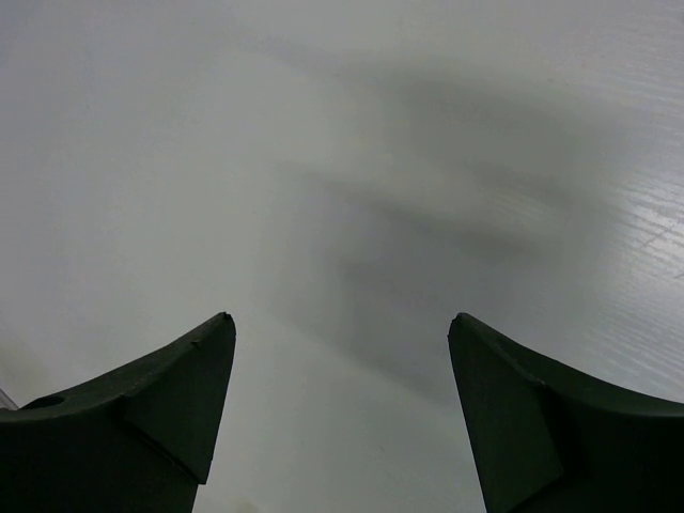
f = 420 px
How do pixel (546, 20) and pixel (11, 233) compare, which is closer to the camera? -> Pixel (546, 20)
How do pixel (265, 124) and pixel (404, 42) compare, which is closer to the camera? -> Pixel (404, 42)
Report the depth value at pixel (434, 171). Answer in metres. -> Approx. 0.206 meters
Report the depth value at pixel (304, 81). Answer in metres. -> Approx. 0.233 meters
